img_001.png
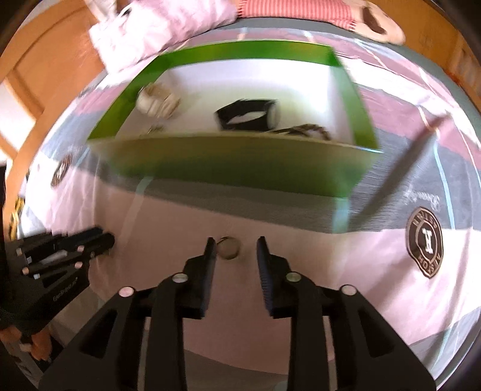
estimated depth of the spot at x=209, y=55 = 0.23 m
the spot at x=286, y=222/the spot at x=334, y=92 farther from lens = The spot at x=334, y=92
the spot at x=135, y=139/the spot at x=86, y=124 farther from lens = The spot at x=86, y=124
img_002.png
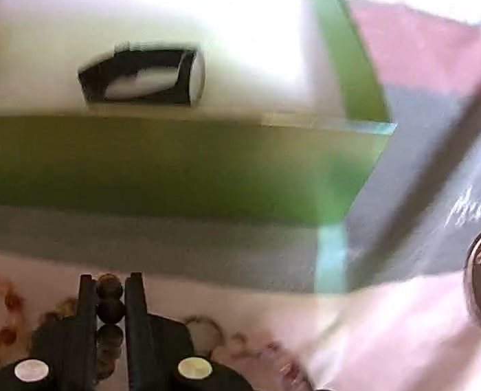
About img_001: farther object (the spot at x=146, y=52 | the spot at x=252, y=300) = The spot at x=146, y=52
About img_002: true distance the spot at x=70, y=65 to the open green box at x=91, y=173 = 0.12 m
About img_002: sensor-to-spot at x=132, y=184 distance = 0.18 m
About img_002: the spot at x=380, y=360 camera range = 0.18 m
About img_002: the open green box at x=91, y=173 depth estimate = 0.17 m
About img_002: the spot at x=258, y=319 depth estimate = 0.18 m
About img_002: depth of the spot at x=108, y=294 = 0.12 m
